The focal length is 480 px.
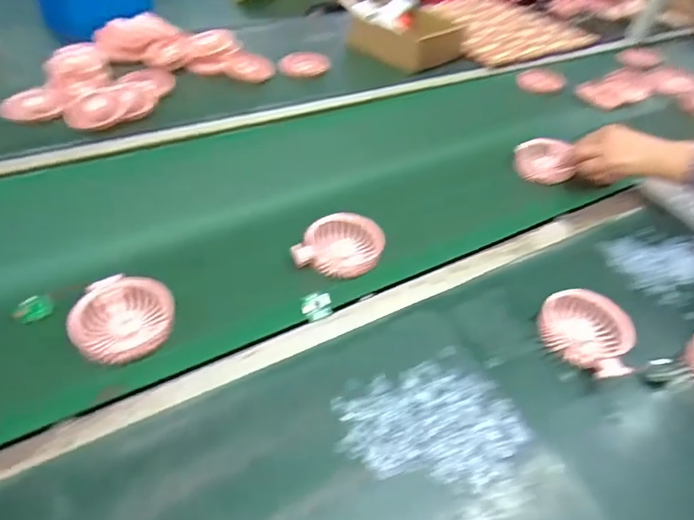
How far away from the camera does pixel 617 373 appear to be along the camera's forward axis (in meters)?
0.49

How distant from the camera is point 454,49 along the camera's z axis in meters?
1.04

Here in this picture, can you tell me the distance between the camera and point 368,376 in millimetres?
474

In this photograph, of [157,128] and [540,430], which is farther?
[157,128]

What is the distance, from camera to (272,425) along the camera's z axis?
431 mm

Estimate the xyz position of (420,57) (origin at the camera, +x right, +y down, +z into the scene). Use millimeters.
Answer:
(147, -405, 968)

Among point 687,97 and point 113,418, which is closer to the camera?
point 113,418

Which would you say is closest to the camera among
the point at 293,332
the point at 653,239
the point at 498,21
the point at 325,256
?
the point at 293,332

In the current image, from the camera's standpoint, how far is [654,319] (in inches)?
23.54

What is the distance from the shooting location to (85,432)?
1.383ft

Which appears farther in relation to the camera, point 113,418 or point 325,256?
point 325,256

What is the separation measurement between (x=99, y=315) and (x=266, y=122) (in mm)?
482

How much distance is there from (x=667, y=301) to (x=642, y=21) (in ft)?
3.14

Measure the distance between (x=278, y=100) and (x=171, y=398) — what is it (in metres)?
0.61

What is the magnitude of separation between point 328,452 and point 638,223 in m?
0.57

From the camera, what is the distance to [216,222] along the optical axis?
0.85 m

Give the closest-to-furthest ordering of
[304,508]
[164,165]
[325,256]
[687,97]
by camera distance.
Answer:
1. [304,508]
2. [325,256]
3. [164,165]
4. [687,97]

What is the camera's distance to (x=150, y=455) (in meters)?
0.41

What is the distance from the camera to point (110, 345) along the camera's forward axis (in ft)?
1.54

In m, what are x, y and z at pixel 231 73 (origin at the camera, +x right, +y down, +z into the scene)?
(-0.219, -0.352, 0.912)

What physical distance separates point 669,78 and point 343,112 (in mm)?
761

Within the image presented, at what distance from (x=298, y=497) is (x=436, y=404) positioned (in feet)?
0.50

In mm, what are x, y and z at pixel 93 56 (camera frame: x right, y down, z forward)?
(-447, -360, 852)
